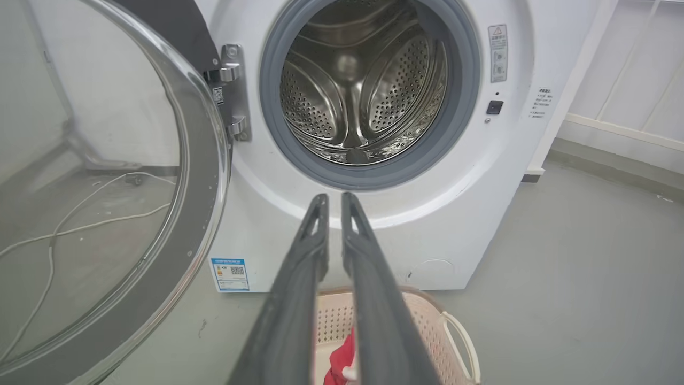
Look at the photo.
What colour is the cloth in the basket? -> red
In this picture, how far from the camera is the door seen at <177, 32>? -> 26.1 cm
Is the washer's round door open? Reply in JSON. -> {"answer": "yes"}
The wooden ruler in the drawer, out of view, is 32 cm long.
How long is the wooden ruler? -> 32 cm
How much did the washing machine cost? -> The photo can't show what the washing machine cost.
